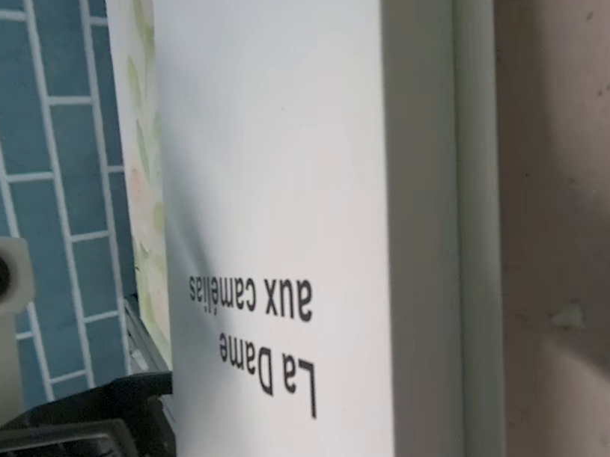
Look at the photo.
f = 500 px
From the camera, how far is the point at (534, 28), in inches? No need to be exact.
4 in.

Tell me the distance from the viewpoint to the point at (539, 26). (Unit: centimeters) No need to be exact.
11 cm.

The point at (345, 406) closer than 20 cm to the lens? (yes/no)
Yes.

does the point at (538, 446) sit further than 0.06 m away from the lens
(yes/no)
Yes.

